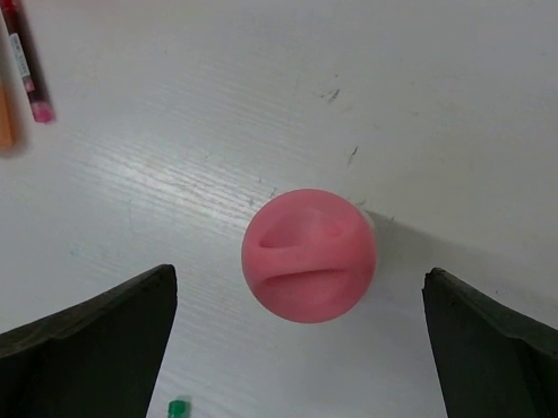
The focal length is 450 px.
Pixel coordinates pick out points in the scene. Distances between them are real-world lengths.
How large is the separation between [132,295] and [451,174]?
18.8 centimetres

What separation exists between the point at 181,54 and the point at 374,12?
12.0cm

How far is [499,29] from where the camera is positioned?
9.56 inches

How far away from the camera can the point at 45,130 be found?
0.981ft

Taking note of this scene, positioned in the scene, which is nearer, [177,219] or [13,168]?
[177,219]

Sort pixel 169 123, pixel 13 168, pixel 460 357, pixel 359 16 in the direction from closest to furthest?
pixel 460 357 → pixel 359 16 → pixel 169 123 → pixel 13 168

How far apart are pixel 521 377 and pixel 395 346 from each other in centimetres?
17.6

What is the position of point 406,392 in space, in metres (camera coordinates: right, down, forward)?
(0.071, 0.102, 0.239)

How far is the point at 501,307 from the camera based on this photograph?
0.333 feet

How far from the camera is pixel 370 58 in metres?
0.257

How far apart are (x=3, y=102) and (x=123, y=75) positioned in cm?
7.9

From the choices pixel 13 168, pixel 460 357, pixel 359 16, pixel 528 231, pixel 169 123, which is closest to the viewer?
pixel 460 357

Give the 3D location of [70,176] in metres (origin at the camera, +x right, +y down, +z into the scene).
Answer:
(-0.132, -0.020, 0.293)

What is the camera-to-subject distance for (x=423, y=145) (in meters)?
0.247

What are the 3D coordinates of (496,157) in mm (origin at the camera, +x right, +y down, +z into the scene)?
(121, -29, 238)

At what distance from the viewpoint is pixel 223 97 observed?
0.275 meters

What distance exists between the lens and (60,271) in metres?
0.289

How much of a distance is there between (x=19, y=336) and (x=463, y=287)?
4.14 inches

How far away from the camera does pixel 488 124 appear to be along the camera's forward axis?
0.788ft

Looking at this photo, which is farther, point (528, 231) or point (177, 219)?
point (177, 219)

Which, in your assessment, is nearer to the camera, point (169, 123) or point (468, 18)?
point (468, 18)

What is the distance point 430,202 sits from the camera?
244 mm

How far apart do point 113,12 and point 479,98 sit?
233 millimetres
